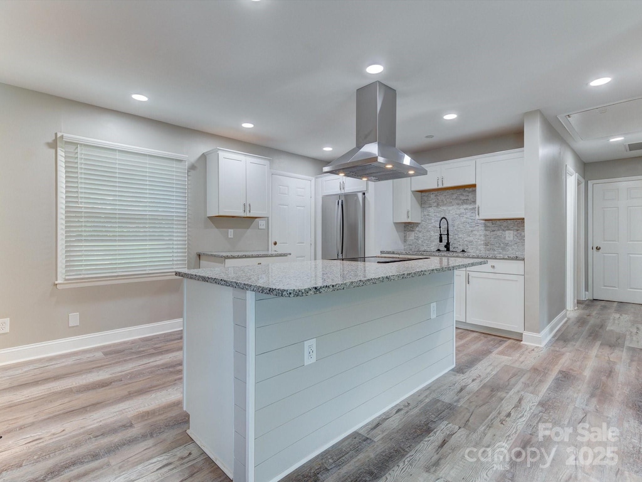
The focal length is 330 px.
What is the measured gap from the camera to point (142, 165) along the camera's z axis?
12.3ft

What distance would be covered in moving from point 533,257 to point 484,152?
171 cm

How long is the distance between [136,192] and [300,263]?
230 cm

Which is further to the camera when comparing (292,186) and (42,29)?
(292,186)

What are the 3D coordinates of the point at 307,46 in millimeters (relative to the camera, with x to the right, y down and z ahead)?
(-94, -1355, 2316)

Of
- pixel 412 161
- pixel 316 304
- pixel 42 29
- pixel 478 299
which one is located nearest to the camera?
pixel 316 304

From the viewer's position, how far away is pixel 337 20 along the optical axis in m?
2.03

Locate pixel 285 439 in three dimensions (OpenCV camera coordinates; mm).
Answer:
(-171, 957, 1610)

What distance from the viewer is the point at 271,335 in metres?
1.53

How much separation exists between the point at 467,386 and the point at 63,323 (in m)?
3.73

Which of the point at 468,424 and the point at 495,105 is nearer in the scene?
the point at 468,424

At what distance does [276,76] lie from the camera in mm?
2756

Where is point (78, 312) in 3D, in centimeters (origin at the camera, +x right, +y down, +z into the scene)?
(-245, 72, 336)

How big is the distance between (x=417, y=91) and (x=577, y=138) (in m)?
2.87

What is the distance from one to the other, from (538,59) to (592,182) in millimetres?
4674

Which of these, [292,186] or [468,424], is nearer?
[468,424]

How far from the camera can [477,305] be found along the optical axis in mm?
3980

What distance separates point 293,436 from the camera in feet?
5.41

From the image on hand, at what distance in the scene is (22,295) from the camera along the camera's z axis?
3.04 meters

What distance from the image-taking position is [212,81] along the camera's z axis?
112 inches

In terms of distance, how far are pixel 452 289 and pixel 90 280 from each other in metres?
3.53

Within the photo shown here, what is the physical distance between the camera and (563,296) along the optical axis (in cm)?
444

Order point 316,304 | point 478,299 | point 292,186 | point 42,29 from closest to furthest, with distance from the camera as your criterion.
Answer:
point 316,304 < point 42,29 < point 478,299 < point 292,186
